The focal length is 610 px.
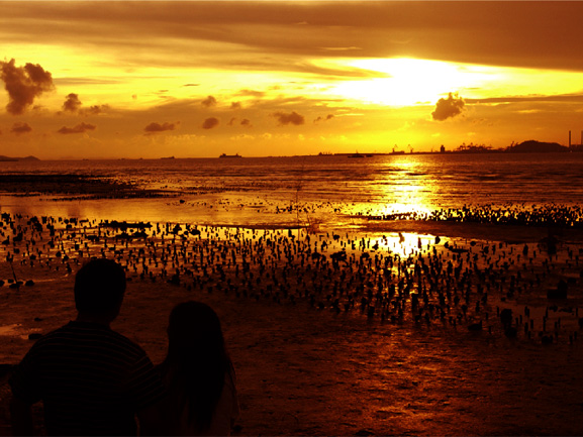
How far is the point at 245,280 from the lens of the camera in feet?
55.0

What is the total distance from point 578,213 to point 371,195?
2480cm

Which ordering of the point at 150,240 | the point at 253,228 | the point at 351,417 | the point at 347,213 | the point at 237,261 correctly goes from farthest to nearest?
the point at 347,213
the point at 253,228
the point at 150,240
the point at 237,261
the point at 351,417

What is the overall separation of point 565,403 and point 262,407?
449 centimetres

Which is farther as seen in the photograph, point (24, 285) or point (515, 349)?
point (24, 285)

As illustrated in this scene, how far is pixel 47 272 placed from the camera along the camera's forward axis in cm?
1836

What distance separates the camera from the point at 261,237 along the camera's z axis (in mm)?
25537

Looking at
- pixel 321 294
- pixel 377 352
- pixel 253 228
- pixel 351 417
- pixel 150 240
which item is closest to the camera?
pixel 351 417

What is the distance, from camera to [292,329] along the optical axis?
12.6m

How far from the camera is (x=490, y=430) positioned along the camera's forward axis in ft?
26.9

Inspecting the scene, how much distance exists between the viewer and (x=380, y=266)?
61.5ft

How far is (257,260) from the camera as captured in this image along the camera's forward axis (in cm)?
2000

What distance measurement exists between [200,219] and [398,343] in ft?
80.5

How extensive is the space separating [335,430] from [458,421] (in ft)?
5.65

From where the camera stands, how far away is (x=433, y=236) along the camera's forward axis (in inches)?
1069

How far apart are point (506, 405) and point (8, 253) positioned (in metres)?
17.3

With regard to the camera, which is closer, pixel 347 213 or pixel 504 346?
pixel 504 346

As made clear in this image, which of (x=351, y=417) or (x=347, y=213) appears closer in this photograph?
(x=351, y=417)

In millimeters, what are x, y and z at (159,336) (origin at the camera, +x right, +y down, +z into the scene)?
(-2599, 2322, 11987)

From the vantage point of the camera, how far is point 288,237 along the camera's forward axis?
26.1m

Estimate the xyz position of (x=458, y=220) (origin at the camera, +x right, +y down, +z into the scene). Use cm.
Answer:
(917, 11, 3349)

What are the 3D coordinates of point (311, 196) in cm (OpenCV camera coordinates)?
(186, -205, 5621)

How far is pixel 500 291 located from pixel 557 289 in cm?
143
